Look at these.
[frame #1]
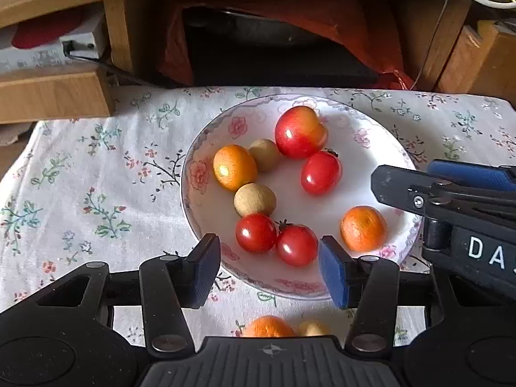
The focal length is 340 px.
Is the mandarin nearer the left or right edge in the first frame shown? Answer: Right.
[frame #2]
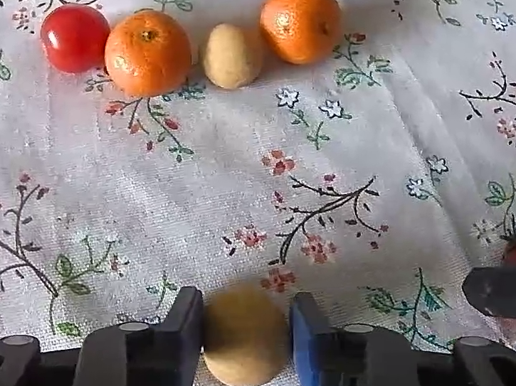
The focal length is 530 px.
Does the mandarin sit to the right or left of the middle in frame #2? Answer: Left.
